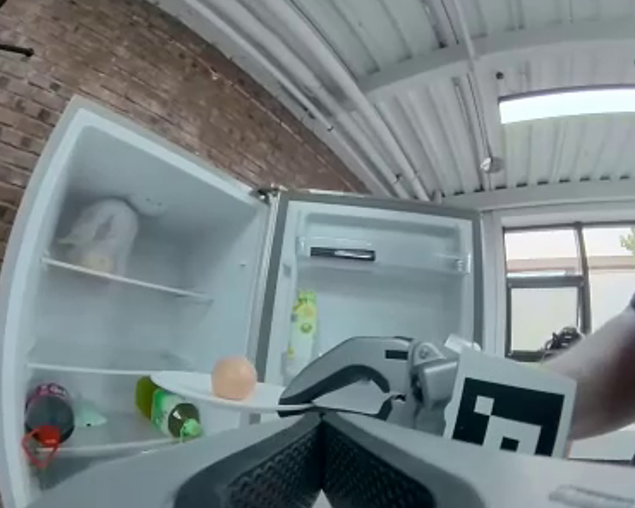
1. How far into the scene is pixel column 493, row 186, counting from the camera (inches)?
About 115.7 in from the camera.
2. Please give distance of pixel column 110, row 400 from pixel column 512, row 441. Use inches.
Around 37.4 in.
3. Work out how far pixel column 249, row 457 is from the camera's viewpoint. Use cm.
I'd say 6.4 cm.
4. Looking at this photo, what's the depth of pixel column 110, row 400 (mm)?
I'd say 592 mm.
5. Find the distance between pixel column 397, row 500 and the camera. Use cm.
It's roughly 5.2 cm from the lens.
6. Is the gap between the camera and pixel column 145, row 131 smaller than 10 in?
no
